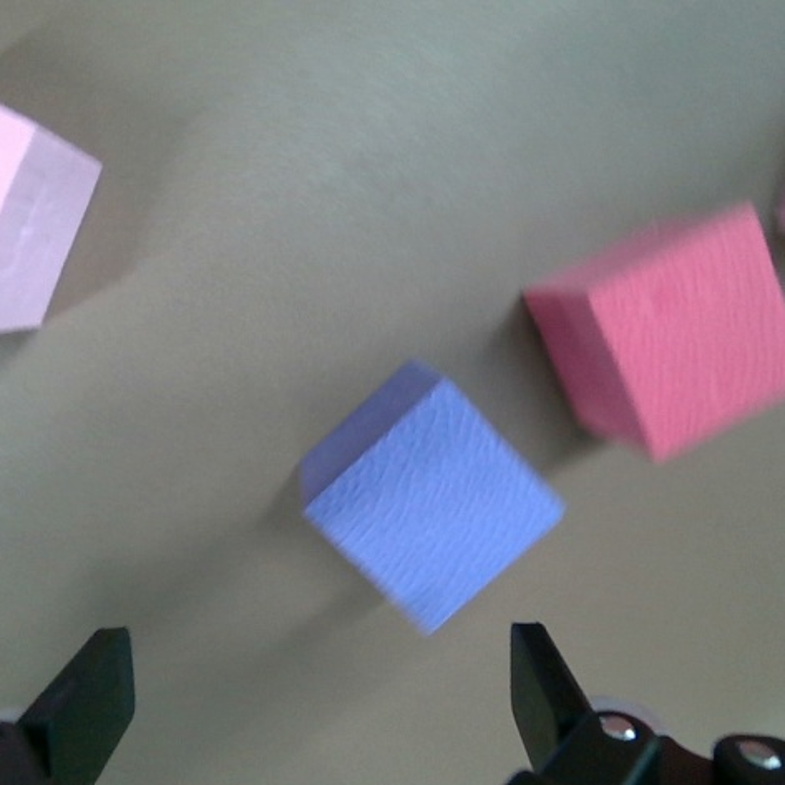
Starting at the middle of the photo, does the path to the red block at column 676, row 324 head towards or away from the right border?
Towards.
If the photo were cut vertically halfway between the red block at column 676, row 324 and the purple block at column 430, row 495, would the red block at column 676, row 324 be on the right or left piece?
Right.
